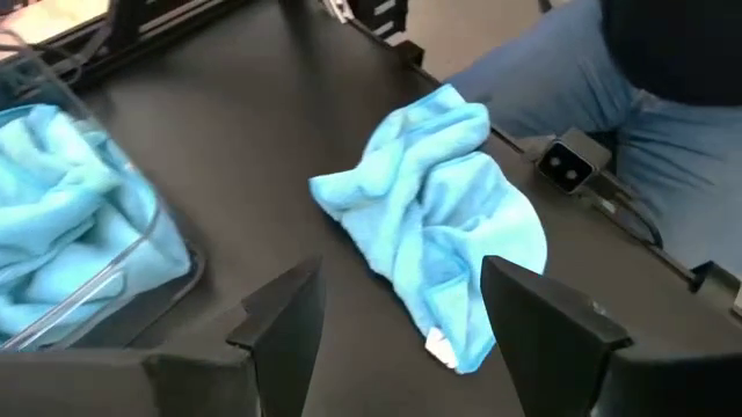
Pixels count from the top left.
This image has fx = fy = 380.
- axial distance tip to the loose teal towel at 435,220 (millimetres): 191
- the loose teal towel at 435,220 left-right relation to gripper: right
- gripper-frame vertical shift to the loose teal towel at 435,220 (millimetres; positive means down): 56
